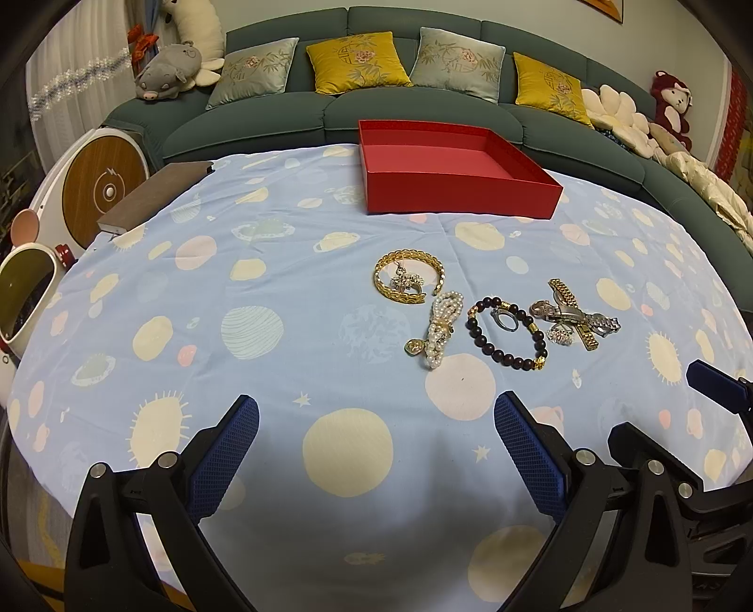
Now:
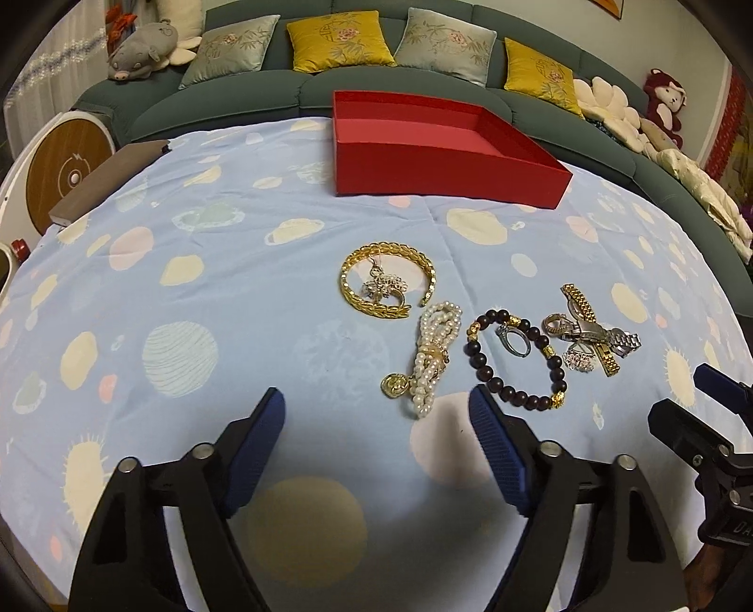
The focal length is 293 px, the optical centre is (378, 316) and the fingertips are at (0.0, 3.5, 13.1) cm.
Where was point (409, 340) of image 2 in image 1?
[425, 318]
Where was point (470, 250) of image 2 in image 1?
[473, 254]
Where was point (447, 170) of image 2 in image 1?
[455, 192]
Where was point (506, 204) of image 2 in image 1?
[506, 217]
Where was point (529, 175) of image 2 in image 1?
[526, 192]
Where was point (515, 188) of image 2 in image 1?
[514, 203]
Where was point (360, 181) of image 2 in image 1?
[386, 203]
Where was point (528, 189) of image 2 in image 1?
[525, 204]
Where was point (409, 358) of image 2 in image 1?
[425, 329]
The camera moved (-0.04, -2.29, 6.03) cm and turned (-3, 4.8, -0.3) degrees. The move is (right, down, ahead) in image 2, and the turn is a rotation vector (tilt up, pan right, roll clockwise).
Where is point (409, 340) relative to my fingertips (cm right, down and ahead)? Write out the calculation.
In image 1: (425, 318)
Lens distortion: small
Without the rotation = (425, 318) rotated by (3, -4.8, 0.3) degrees = (400, 303)
Shift in y = 303 - 340 = -37 px
Pixels from centre = 303 - 316 = -13 px
Depth = (focal length * move down - pixels from centre * move ahead) / shift = (293 * (-2.29) - (-13) * 6.03) / (-37) = (-670.97 - (-78.39)) / (-37) = -592.58 / (-37) = 16.0 cm
Right of the camera = (x - centre x) * depth / focal length = (409 - 378) * 16.0 / 293 = 1.7 cm
Down from the camera = (y - centre y) * depth / focal length = (340 - 316) * 16.0 / 293 = 1.3 cm
From the fingertips = (right, down, depth) - fingertips = (1.7, 1.3, 16.0) - (0.0, 3.5, 13.1) = (1.7, -2.2, 2.9) cm
Would closing now pinch that exact spot? no
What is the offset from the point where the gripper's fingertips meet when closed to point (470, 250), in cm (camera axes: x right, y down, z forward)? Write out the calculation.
In image 1: (473, 254)
Lens distortion: small
Without the rotation = (473, 254) rotated by (3, -4.8, 0.3) degrees = (448, 240)
Shift in x = 448 - 470 = -22 px
Pixels from centre = 448 - 378 = 70 px
Depth = (focal length * move right - pixels from centre * move ahead) / shift = (293 * (-0.04) - 70 * 6.03) / (-22) = (-11.72 - 422.1) / (-22) = -433.82 / (-22) = 19.7 cm
Right of the camera ≈ 6.5 cm
Down from the camera ≈ -4.7 cm
From the fingertips = (right, down, depth) - fingertips = (6.5, -4.7, 19.7) - (0.0, 3.5, 13.1) = (6.5, -8.2, 6.6) cm
Would closing now pinch that exact spot? no
